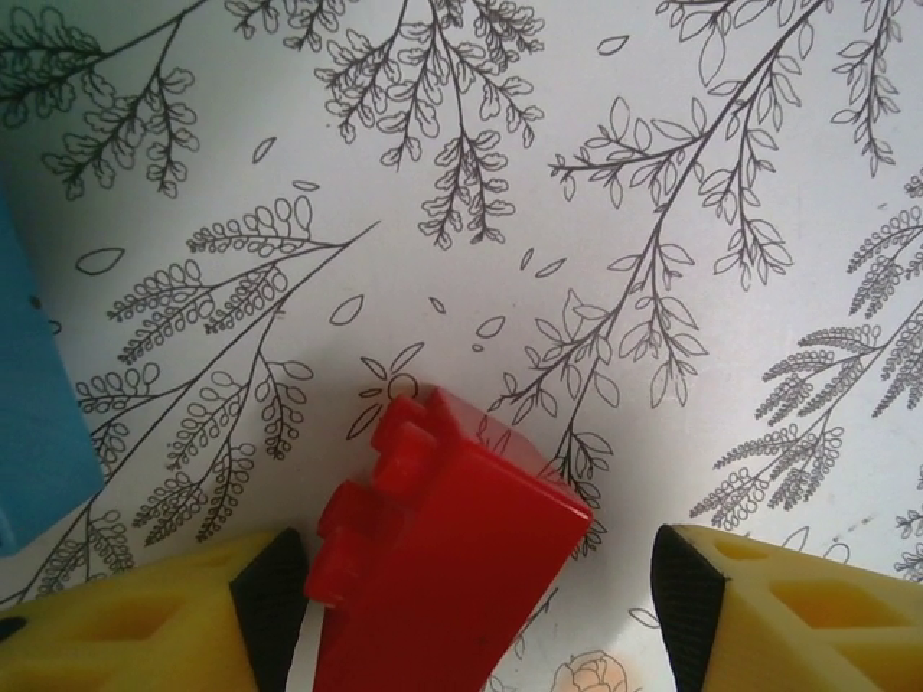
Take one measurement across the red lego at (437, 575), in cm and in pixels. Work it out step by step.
Actual size ≈ 3.4 cm
Edges: (328, 506), (520, 628)
Size in the image = √((520 - 328)² + (628 - 506)²) = 227 px
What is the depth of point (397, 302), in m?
0.091
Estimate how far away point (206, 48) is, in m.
0.082
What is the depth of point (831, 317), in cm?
10.5
